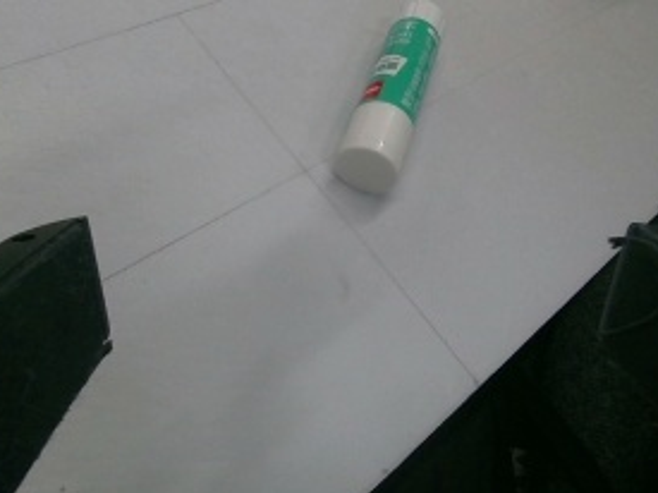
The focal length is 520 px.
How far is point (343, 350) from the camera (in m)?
0.18
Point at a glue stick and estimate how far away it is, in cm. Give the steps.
Location: (379, 132)
Edges: (368, 84), (419, 106)
Apparent size = sqrt((419 - 368)^2 + (106 - 84)^2) = 56 px
True size ≈ 2.2 cm
Distance = focal length * true size / apparent size = 520 * 2.2 / 56 = 20.4 cm
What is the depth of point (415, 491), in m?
0.21
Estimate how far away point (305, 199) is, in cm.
20.5
